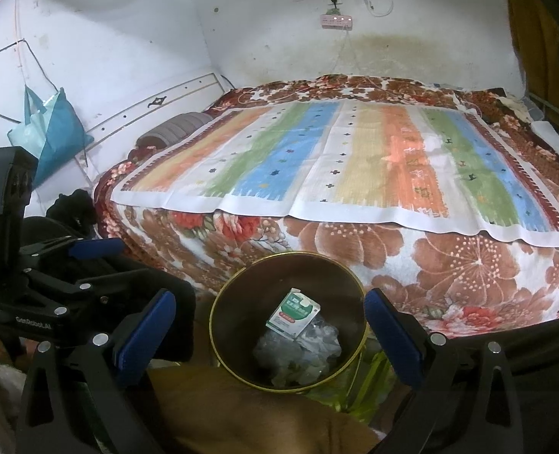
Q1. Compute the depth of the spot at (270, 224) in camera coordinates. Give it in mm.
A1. Approximately 425 millimeters.

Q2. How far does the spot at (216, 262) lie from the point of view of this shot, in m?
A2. Its depth is about 0.575 meters.

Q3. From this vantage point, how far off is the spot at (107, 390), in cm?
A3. About 4.1 centimeters.

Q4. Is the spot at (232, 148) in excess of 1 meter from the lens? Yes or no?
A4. no

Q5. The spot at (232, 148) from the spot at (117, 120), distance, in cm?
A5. My estimate is 77.5 centimeters.

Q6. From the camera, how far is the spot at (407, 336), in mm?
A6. Depth: 73 millimeters.

